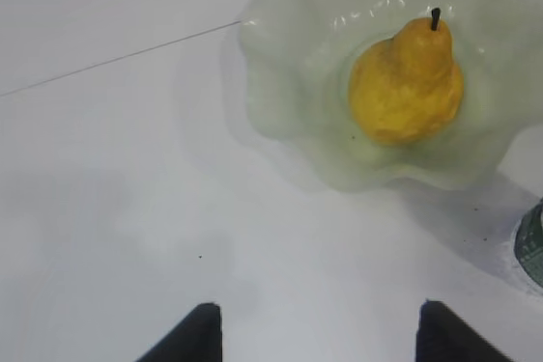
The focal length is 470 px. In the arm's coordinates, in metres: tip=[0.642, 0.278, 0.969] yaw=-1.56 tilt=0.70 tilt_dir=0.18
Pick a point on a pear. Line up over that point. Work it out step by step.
Pear: at (406, 82)
Where the gripper would land: (355, 357)
Gap right in the picture ≈ 0.037 m
Gap up in the picture ≈ 0.156 m
Picture right, in the arm's axes = (cos(yaw), sin(yaw)) = (cos(-1.56), sin(-1.56)) = (0.011, -1.000)
Picture up, in the arm's axes = (-sin(yaw), cos(yaw)) = (1.000, 0.011)
Move = gap right · picture right + gap up · picture up = 0.037 · (0.011, -1.000) + 0.156 · (1.000, 0.011) = (0.156, -0.035) m
Goal = tip + move = (0.642, 0.278) + (0.156, -0.035) = (0.798, 0.243) m
Distance to move = √(0.156² + (-0.035)²) = 0.160 m
Lined up to begin with (within 0.02 m)? 0.160 ≥ 0.02, so no
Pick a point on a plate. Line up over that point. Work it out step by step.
Plate: at (291, 92)
Where the gripper would land: (355, 357)
Gap right in the picture ≈ -0.042 m
Gap up in the picture ≈ 0.185 m
Picture right, in the arm's axes = (cos(yaw), sin(yaw)) = (cos(-1.56), sin(-1.56)) = (0.011, -1.000)
Picture up, in the arm's axes = (-sin(yaw), cos(yaw)) = (1.000, 0.011)
Move = gap right · picture right + gap up · picture up = -0.042 · (0.011, -1.000) + 0.185 · (1.000, 0.011) = (0.185, 0.044) m
Goal = tip + move = (0.642, 0.278) + (0.185, 0.044) = (0.827, 0.322) m
Distance to move = √(0.185² + 0.044²) = 0.190 m
Lined up to begin with (within 0.02 m)? 0.190 ≥ 0.02, so no
